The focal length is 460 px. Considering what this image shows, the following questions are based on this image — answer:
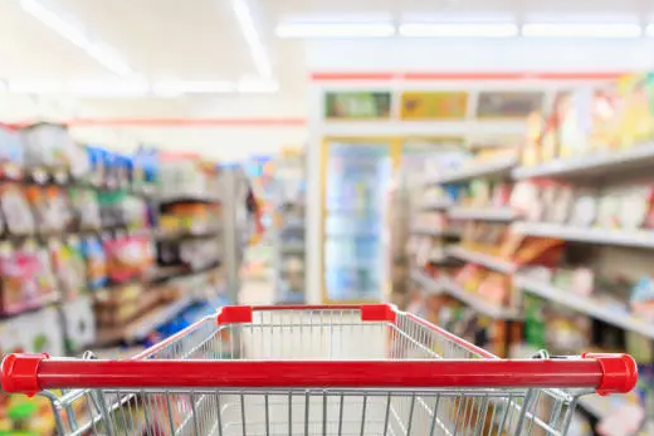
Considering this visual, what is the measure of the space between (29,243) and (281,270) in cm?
455

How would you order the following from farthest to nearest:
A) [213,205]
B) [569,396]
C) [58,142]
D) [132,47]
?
[132,47]
[213,205]
[58,142]
[569,396]

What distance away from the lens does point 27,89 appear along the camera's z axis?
8957 millimetres

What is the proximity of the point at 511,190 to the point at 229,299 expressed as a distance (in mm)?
3910

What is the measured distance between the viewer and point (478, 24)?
6.02 m

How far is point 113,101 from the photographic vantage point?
386 inches

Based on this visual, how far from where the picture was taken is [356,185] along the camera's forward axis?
22.6ft

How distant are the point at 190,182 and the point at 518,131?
442 cm

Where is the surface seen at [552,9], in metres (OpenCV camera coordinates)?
(2.71, -2.51, 5.67)

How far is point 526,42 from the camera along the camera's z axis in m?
6.59

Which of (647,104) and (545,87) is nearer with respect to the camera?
(647,104)

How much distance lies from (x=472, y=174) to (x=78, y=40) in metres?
5.71

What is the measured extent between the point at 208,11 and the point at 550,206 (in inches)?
182

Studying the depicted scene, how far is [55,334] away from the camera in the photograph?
7.71 feet

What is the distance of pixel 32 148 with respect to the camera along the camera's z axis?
235 cm

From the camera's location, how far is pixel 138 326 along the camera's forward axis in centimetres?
321

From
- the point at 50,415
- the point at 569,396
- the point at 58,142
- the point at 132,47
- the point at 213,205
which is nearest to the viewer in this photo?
the point at 569,396

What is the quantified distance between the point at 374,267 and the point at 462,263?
7.62 ft

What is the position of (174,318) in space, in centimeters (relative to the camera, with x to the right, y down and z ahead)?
(-146, 96, 437)

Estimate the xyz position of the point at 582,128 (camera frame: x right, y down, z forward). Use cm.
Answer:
(120, -42, 221)

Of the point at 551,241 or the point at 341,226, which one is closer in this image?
the point at 551,241

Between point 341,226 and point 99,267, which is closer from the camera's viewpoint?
point 99,267

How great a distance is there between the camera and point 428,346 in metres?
1.15
